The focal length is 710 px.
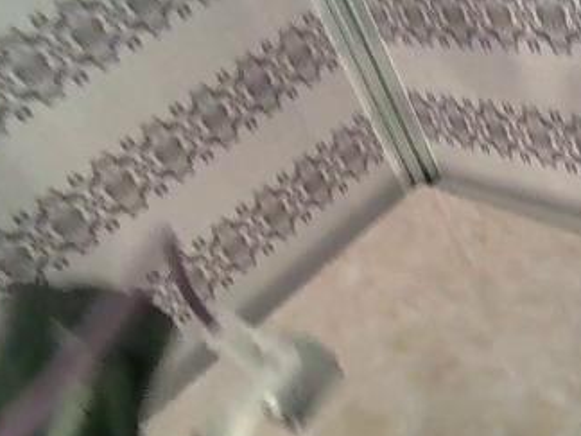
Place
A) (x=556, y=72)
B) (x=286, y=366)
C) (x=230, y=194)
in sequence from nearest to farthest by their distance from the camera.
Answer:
(x=286, y=366) < (x=556, y=72) < (x=230, y=194)

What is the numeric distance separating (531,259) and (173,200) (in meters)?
0.368

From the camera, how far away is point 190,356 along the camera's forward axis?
793 millimetres

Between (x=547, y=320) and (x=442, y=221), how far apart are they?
0.209 meters

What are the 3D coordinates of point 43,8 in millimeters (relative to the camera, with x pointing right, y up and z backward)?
(-214, 184, -653)

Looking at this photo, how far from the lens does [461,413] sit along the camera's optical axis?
547 millimetres

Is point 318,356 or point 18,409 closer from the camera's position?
point 18,409

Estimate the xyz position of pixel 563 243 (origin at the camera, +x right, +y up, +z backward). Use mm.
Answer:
(258, -24, -641)

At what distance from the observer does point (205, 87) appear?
741 millimetres

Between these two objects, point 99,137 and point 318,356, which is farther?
point 99,137

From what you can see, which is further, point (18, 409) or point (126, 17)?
point (126, 17)

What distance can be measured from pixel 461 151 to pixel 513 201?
0.324 feet

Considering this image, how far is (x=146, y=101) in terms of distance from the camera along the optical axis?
716 mm

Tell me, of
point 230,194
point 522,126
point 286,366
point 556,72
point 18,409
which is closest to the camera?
point 18,409

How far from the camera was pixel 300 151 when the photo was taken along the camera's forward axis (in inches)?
32.00

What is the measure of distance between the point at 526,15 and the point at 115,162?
1.342 feet

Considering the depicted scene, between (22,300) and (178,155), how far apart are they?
0.466 meters

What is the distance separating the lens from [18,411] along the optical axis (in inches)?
10.73

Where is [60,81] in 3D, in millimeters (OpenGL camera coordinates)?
(-207, 124, -674)

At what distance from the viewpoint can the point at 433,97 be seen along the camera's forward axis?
0.776 metres

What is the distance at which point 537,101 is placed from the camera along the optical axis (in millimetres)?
637

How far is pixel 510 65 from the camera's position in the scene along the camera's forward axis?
0.636 m

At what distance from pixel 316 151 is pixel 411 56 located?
15.3 cm
